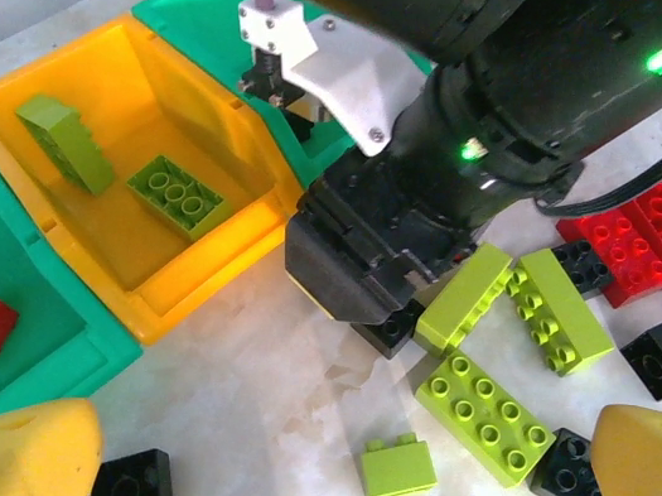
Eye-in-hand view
What is the range offset of pixel (339, 134) behind pixel (505, 345) (inches)? Answer: 3.1 in
What is the range offset of pixel (331, 359) behind pixel (33, 453) (inches)? Answer: 8.1 in
What is the range offset of pixel (419, 298) behind pixel (106, 274) (inches)? Answer: 2.0 in
